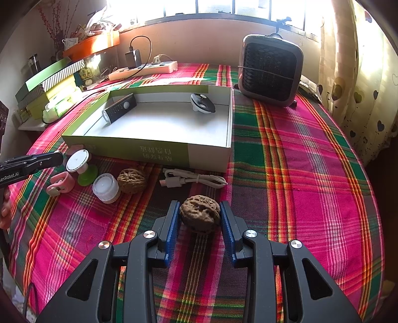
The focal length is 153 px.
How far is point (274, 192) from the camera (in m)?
0.139
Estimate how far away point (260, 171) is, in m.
0.156
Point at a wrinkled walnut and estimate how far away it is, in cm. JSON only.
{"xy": [200, 218], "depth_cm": 10.2}
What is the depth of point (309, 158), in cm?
16.7
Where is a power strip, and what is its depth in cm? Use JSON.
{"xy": [144, 68], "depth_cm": 39.6}
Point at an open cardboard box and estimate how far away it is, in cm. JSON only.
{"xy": [209, 155], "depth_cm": 14.2}
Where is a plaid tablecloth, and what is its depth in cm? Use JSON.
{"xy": [311, 154], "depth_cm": 17.1}
